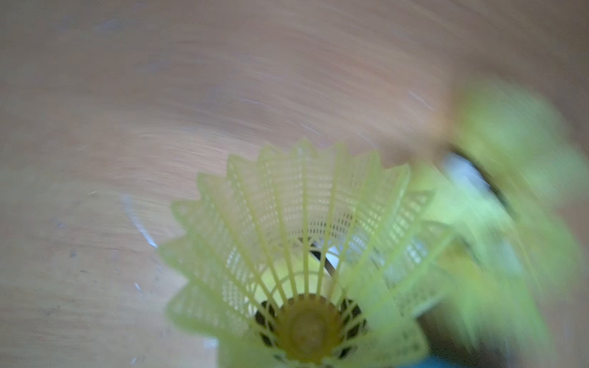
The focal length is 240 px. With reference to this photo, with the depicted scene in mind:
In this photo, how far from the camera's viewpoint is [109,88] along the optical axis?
176mm

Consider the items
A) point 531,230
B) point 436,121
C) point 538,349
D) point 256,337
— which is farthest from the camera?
point 538,349

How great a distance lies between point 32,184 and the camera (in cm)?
17.8

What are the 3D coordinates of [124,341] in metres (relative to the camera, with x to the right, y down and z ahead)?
(-0.141, 0.122, 0.205)

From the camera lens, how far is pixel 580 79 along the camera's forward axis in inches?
9.36

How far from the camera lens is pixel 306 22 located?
18.8 cm

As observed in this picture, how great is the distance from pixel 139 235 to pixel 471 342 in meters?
0.351

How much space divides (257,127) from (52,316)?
212mm

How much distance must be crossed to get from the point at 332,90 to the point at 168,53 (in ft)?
0.427

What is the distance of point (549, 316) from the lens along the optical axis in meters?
0.279

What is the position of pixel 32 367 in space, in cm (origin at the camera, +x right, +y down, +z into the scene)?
(-20.6, 13.4, 19.7)

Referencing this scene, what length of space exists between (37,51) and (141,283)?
6.86 inches

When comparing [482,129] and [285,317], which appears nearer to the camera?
[285,317]

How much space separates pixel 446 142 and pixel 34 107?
333mm

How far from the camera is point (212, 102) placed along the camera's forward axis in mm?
187

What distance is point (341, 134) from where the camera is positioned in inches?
8.13

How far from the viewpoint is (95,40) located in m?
0.170

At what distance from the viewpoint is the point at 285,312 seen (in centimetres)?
7.9

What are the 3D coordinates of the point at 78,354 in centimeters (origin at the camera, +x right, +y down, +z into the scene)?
(-17.4, 12.8, 20.1)

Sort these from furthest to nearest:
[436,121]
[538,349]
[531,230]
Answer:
[538,349] → [531,230] → [436,121]

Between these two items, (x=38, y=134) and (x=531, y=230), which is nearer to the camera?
(x=38, y=134)

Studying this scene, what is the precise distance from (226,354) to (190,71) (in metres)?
0.176

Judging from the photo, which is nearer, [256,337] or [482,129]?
[256,337]
